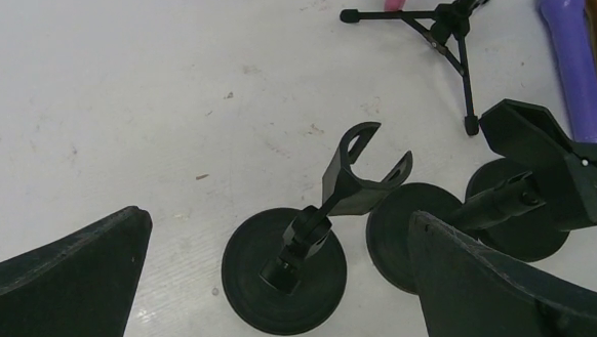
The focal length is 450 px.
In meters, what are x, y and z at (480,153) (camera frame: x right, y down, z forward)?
(0.197, -0.017, 0.483)

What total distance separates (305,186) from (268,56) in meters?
0.152

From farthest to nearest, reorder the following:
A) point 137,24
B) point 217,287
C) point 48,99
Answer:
1. point 137,24
2. point 48,99
3. point 217,287

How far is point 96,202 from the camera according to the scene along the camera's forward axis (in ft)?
1.353

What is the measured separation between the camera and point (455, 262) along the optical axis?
0.348 feet

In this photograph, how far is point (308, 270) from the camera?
40.3 cm

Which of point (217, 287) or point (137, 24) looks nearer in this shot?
point (217, 287)

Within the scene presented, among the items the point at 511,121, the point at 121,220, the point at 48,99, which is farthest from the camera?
the point at 48,99

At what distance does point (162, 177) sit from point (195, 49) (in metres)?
0.147

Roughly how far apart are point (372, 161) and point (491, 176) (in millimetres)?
125

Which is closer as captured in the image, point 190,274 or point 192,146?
point 190,274

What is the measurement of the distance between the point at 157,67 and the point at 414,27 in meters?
0.285

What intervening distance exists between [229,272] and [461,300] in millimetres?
318

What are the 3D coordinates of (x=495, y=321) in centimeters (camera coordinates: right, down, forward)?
(3.8, 2.9, 8.5)

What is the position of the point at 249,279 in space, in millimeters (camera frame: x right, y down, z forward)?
(-44, 99, 395)

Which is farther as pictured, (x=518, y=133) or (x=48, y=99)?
(x=48, y=99)

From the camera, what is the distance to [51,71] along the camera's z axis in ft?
1.470

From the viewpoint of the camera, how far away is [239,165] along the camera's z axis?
0.443m

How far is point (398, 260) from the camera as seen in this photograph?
16.58 inches

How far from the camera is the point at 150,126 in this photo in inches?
17.45

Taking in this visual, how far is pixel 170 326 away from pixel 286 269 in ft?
0.568

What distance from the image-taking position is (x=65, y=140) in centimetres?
42.7

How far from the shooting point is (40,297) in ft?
0.284
